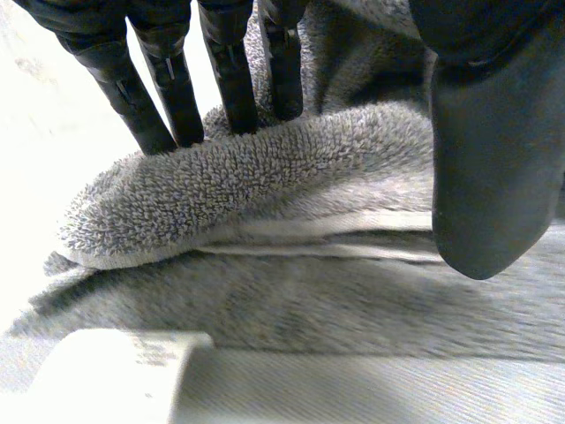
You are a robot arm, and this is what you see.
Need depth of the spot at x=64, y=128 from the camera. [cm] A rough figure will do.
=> Close to 61 centimeters.
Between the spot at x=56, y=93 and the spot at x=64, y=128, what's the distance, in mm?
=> I'd say 59 millimeters.
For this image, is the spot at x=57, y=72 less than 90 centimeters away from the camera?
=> Yes.
